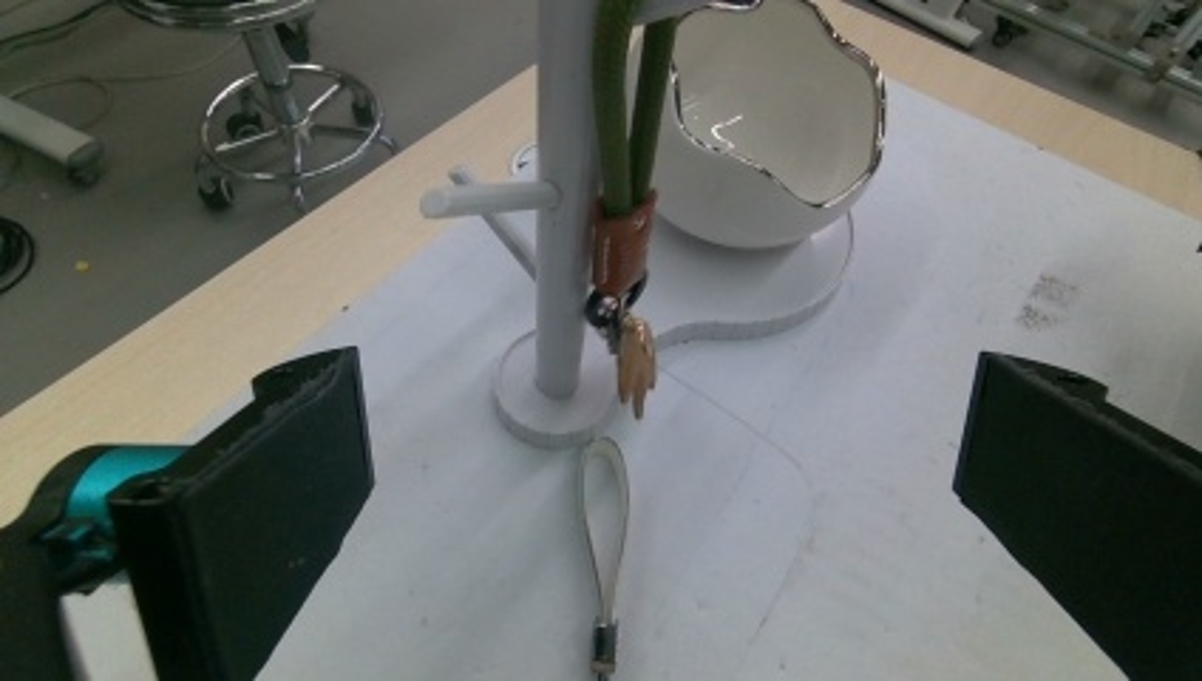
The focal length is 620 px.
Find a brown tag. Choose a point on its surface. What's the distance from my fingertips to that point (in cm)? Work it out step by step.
Where the fingertips would meet: pixel (653, 381), depth ≈ 11.4 cm
Brown tag: pixel (619, 234), depth ≈ 17.7 cm
Ahead = object depth - fingertip depth = 17.7 - 11.4 = 6.3 cm
Right of the fingertips ≈ -0.4 cm
Down from the fingertips ≈ -3.8 cm
Straight-line distance = √(ahead² + right² + down²) = √(6.3² + (-0.4)² + (-3.8)²) = 7.4 cm
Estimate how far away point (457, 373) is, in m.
0.293
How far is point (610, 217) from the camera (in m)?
0.174
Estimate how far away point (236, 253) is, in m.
1.108
